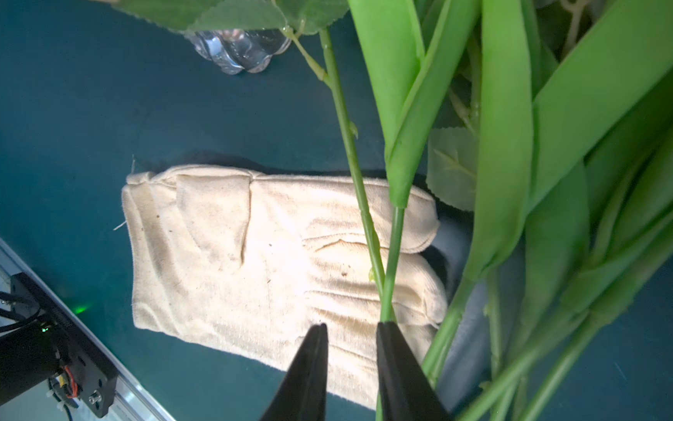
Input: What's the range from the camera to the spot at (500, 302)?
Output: About 13.4 cm
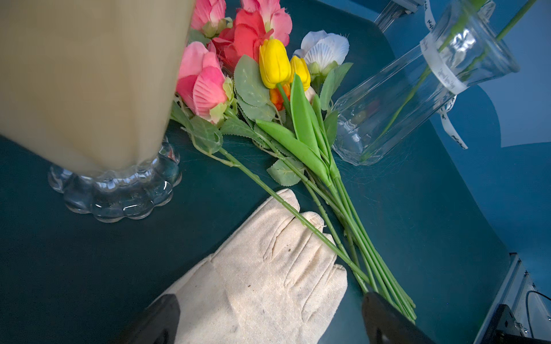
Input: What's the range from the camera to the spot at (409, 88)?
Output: About 21.2 cm
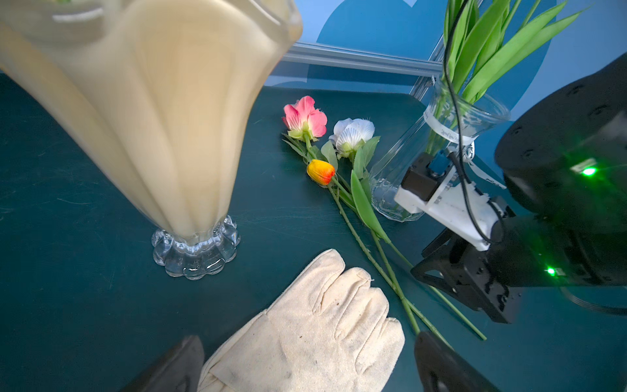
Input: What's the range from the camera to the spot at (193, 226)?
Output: About 17.6 cm
